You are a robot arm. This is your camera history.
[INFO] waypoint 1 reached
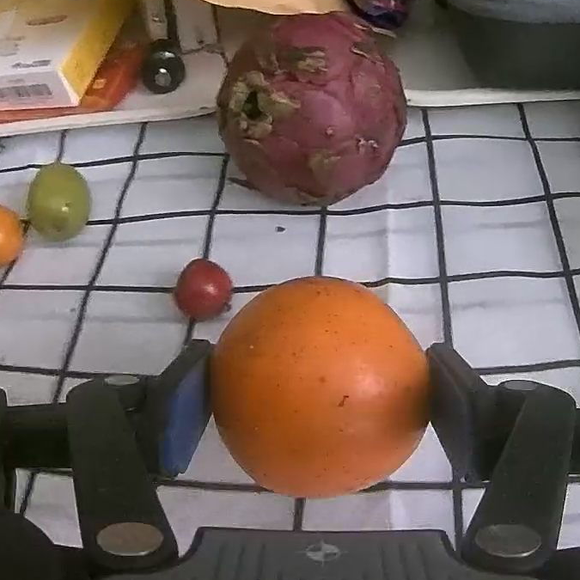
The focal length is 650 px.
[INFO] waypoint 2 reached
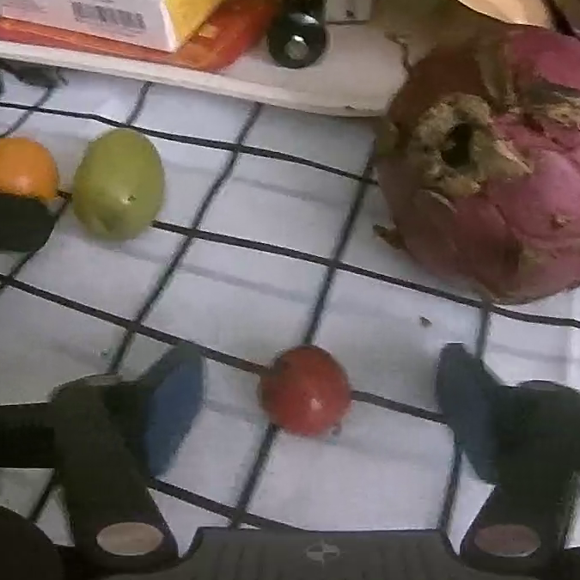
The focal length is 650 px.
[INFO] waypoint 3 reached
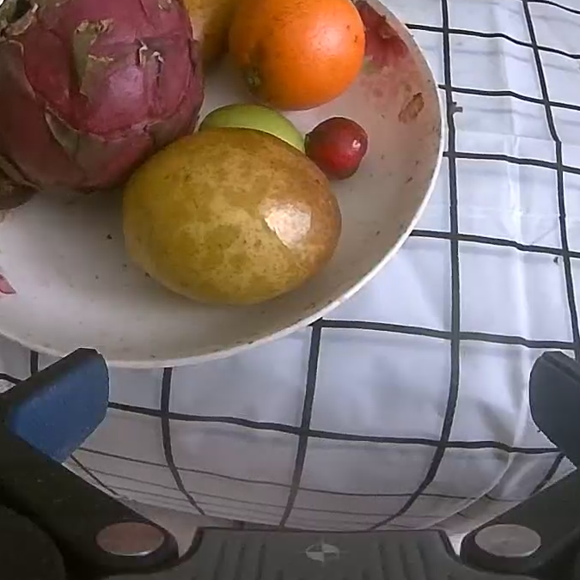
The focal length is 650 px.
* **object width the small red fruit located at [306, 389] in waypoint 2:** 2.2 centimeters
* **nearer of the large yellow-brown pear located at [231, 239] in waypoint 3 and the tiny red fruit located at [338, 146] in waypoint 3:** The large yellow-brown pear
